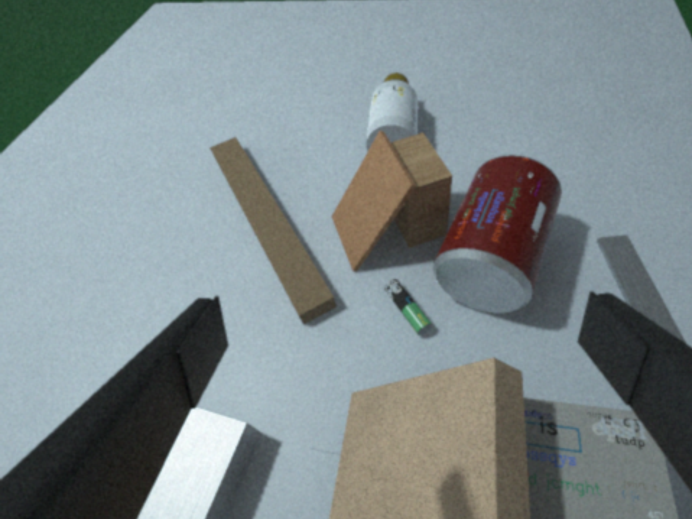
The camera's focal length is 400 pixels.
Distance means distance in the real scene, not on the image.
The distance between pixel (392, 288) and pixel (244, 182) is 0.200m.
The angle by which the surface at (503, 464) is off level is 41°.
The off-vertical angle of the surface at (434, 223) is 0°.
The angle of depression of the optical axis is 54°.
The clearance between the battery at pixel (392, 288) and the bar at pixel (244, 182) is 0.042m.
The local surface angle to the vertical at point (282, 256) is 90°.
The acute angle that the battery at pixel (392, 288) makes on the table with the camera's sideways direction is 61°.
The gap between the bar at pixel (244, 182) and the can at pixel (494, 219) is 0.083m.
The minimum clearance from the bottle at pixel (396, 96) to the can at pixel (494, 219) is 0.080m.
